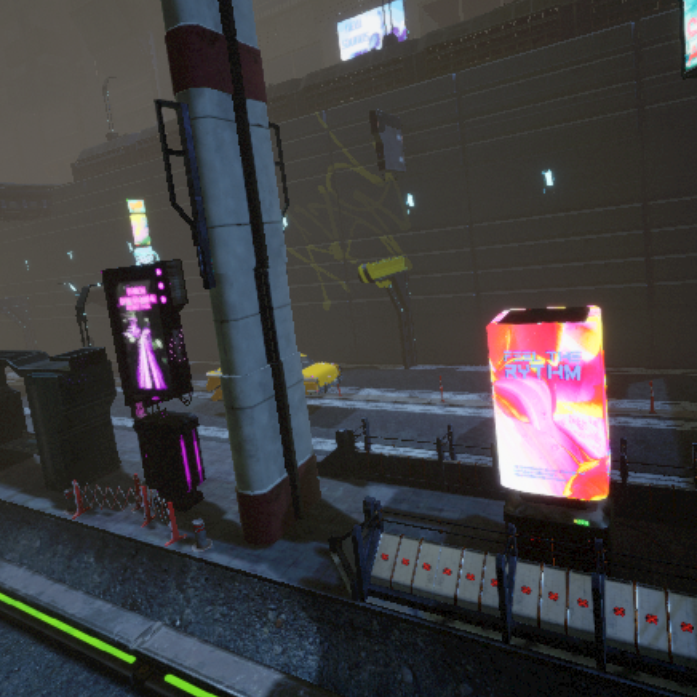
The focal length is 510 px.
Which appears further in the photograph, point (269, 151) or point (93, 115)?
point (93, 115)

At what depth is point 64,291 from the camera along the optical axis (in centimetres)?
3435

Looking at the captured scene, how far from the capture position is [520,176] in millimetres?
19716

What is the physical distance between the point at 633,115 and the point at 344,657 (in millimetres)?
18378

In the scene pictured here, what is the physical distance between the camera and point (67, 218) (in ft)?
106

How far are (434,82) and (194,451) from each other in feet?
55.1

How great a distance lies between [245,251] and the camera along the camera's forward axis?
9.91 m

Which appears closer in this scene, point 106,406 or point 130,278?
point 130,278

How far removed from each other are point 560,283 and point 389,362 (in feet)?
27.2

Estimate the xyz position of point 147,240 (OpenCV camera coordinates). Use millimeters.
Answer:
(-11829, -6407, 28787)

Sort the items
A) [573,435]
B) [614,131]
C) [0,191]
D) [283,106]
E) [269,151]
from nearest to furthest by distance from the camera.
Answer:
[269,151] → [573,435] → [614,131] → [283,106] → [0,191]

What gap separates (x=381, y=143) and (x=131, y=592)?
1631 centimetres

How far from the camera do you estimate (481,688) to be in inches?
311

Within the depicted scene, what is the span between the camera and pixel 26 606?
11.1 meters

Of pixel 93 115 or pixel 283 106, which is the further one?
pixel 93 115

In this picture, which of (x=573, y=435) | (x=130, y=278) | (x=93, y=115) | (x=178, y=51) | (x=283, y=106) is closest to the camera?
(x=178, y=51)

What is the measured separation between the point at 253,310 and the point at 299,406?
2.63 metres

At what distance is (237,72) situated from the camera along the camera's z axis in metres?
9.44

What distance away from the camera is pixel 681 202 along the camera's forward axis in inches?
691

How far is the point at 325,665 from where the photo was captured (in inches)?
348

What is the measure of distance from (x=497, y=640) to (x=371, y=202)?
18.3m

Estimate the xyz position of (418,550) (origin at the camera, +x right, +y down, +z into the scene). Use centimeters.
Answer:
(114, 339, 917)

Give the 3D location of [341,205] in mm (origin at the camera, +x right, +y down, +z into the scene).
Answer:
(-403, -6771, 23412)
